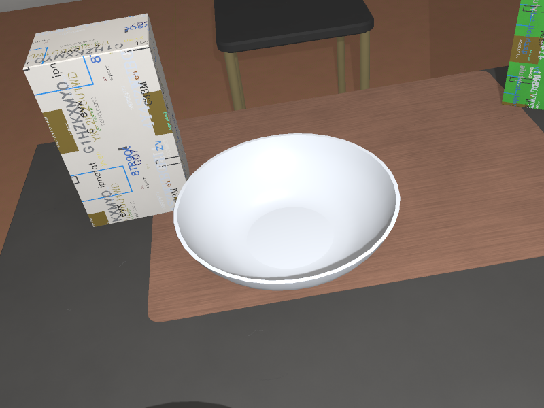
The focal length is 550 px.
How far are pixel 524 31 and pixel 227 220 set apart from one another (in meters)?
0.334

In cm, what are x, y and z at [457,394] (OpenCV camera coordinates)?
(11.7, 12.0, 34.6)

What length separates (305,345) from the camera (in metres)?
0.386

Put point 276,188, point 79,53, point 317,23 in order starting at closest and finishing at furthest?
point 79,53
point 276,188
point 317,23

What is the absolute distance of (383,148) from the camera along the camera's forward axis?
54.7 centimetres

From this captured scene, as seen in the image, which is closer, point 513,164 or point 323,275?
point 323,275

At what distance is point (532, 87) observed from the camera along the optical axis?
555 millimetres

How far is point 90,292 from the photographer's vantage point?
1.463ft

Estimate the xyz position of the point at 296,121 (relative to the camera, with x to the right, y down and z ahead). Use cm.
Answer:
(2.6, -9.0, 60.1)

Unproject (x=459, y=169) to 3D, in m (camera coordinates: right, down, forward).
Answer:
(0.173, -0.032, 0.510)

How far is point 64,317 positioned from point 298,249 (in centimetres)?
19.1

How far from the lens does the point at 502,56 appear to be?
2.191 metres

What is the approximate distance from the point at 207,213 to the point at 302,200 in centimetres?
8.7

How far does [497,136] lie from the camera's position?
54.1cm

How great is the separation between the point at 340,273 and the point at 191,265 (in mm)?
137

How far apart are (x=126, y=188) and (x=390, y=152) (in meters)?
0.253

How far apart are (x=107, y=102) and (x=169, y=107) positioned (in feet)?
0.204

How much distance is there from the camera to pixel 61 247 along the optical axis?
49.1 cm

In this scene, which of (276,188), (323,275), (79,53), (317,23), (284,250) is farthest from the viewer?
(317,23)

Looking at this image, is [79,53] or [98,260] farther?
[98,260]

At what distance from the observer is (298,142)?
50.0cm

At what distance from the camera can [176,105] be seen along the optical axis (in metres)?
2.188
